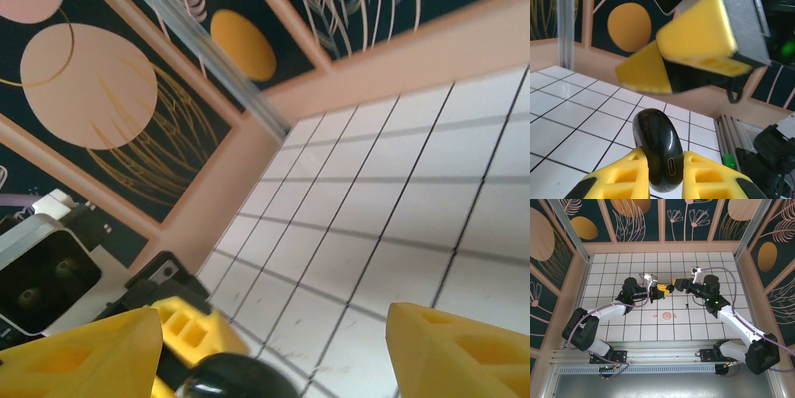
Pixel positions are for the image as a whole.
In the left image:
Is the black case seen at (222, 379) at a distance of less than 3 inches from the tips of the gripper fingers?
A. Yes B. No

A

